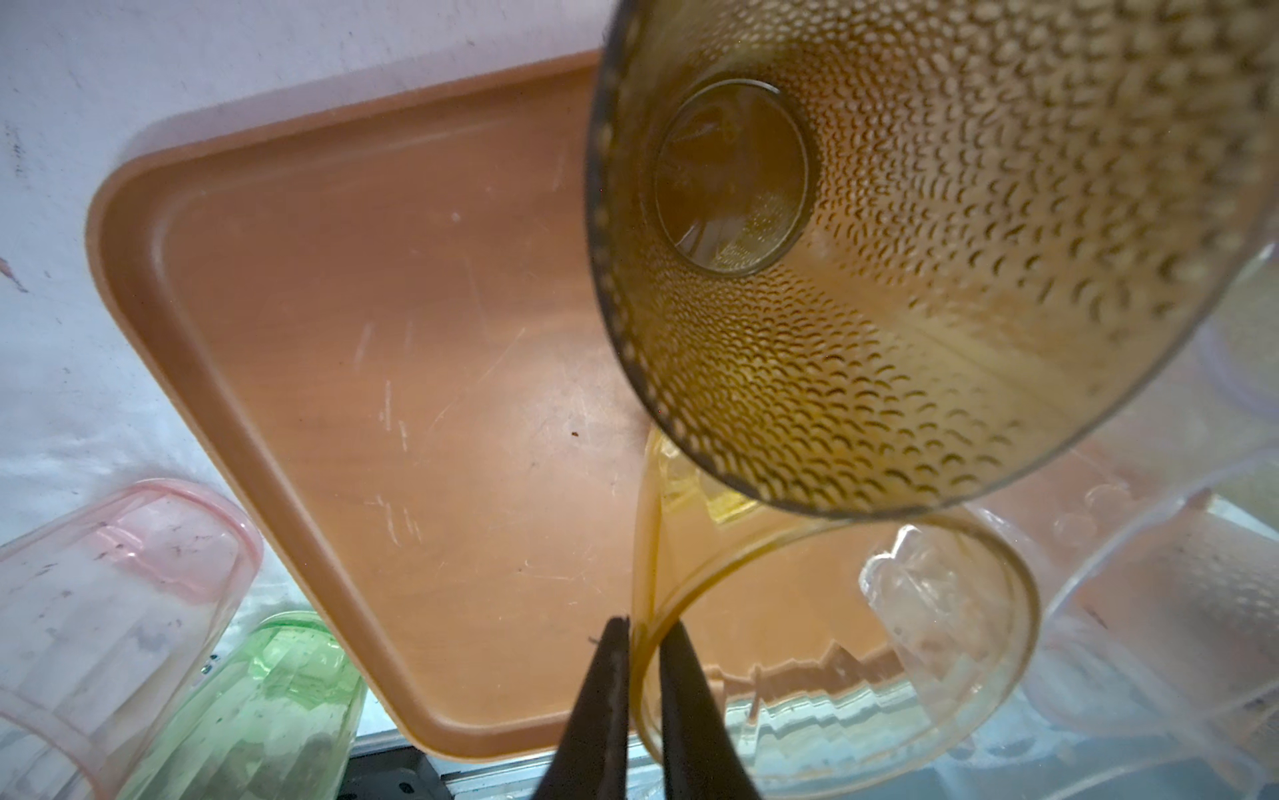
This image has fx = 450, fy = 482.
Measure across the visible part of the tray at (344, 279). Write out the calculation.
True span ≈ 27.5 cm
Edges: (332, 111), (479, 758)
Span in pixels = √((479 - 332)² + (758 - 111)²) = 663 px
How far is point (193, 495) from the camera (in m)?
0.167
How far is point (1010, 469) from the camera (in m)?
0.063
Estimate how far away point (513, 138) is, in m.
0.126
